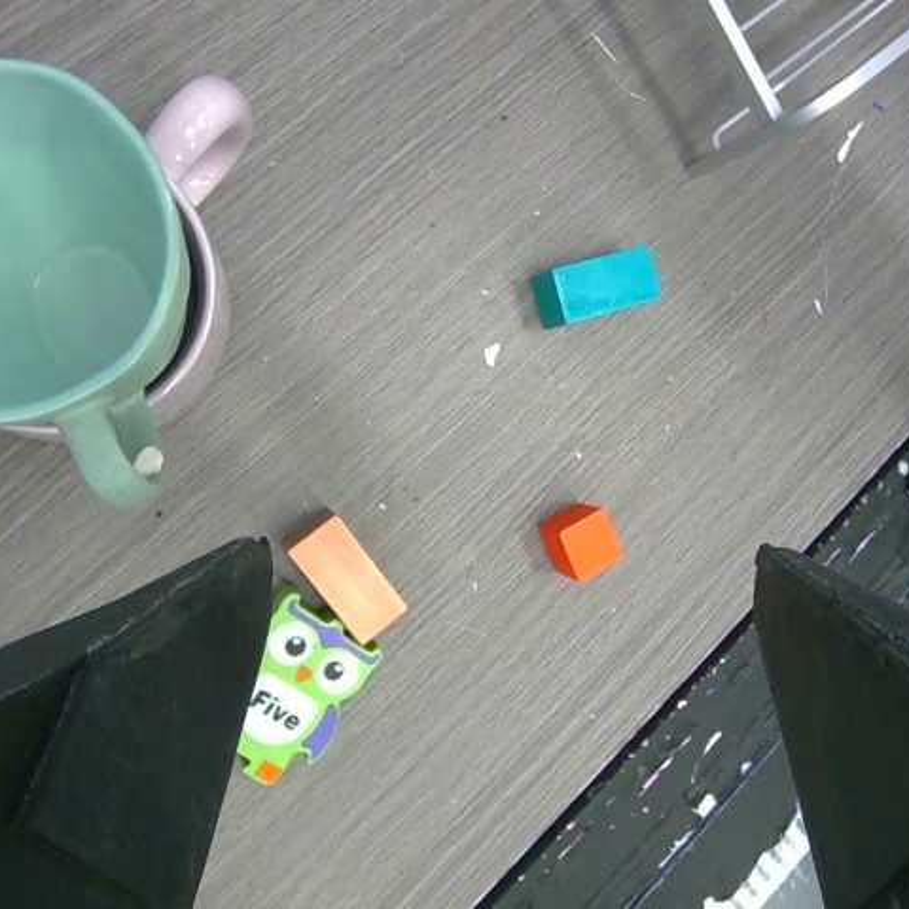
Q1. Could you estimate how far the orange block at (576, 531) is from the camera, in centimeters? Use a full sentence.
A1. The range from the camera to the orange block at (576, 531) is 36.1 cm.

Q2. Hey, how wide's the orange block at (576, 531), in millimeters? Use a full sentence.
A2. To fit around the orange block at (576, 531), the fingers should spread 30 mm.

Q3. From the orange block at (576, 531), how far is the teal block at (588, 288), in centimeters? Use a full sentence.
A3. The distance separating the orange block at (576, 531) and the teal block at (588, 288) is roughly 10.6 cm.

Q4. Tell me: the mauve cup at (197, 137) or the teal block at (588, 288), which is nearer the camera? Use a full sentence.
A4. Depth-wise, of the mauve cup at (197, 137) and the teal block at (588, 288), the nearer is the mauve cup.

